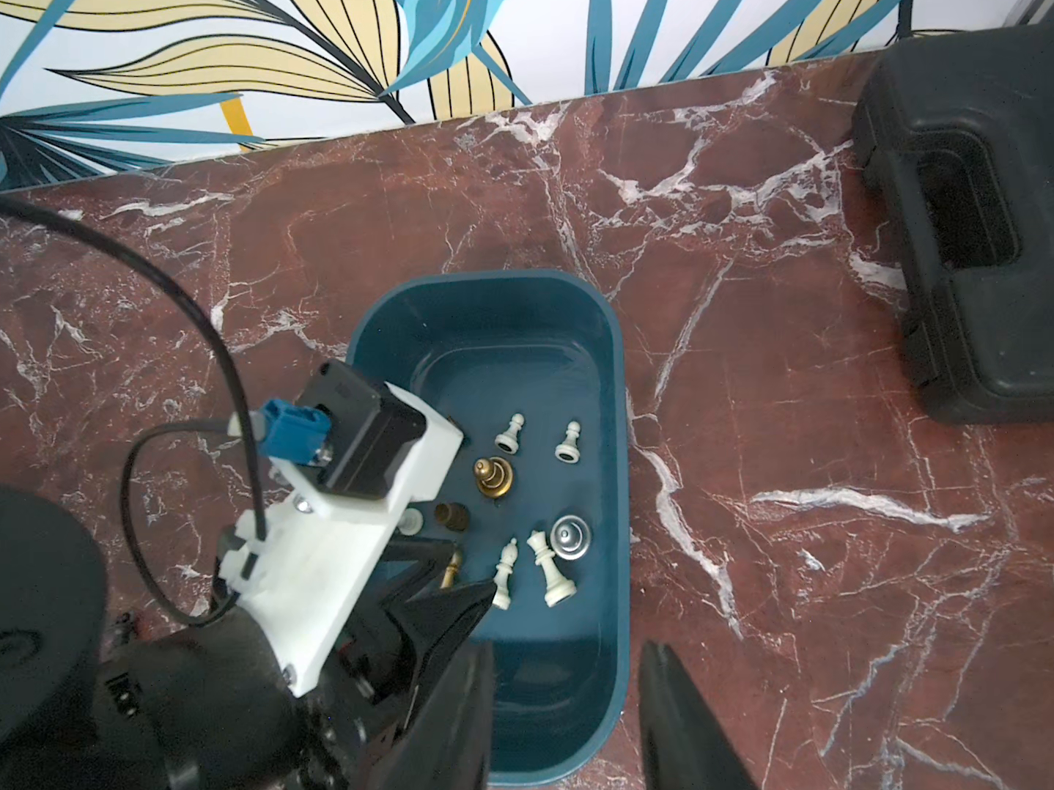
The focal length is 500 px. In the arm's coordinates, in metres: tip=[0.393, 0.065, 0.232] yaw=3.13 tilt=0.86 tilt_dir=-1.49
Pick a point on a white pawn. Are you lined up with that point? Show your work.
White pawn: pixel (561, 587)
Going straight down, the gripper lands at: (603, 628)
Offset right in the image ≈ -0.023 m
Offset up in the image ≈ 0.020 m
Image right, in the arm's axes = (cos(yaw), sin(yaw)) = (cos(3.13), sin(3.13)) = (-1.000, 0.012)
Image up, in the arm's axes = (-sin(yaw), cos(yaw)) = (-0.012, -1.000)
Move = offset right × image right + offset up × image up = -0.023 × (-1.000, 0.012) + 0.020 × (-0.012, -1.000) = (0.023, -0.020) m
New position = tip + move = (0.393, 0.065) + (0.023, -0.020) = (0.416, 0.045) m
Distance to move = √(0.023² + (-0.020)²) = 0.030 m
Lined up (within 0.02 m)? 0.030 ≥ 0.02, so no
